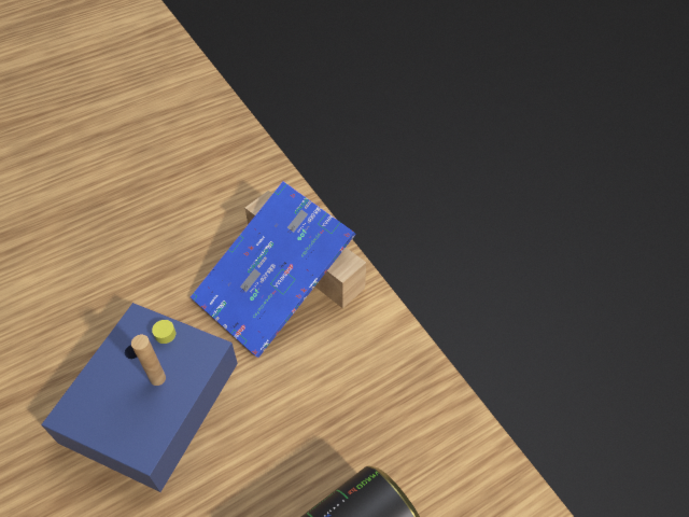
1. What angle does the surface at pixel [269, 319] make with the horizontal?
25 deg
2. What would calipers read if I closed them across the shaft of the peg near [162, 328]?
0.7 in
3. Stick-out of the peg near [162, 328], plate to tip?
0.4 in
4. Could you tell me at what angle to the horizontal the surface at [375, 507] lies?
2 deg
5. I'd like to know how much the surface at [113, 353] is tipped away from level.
0 deg
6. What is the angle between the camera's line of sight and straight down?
37 deg
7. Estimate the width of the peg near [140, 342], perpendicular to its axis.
0.5 in
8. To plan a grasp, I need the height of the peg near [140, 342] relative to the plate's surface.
2.5 in
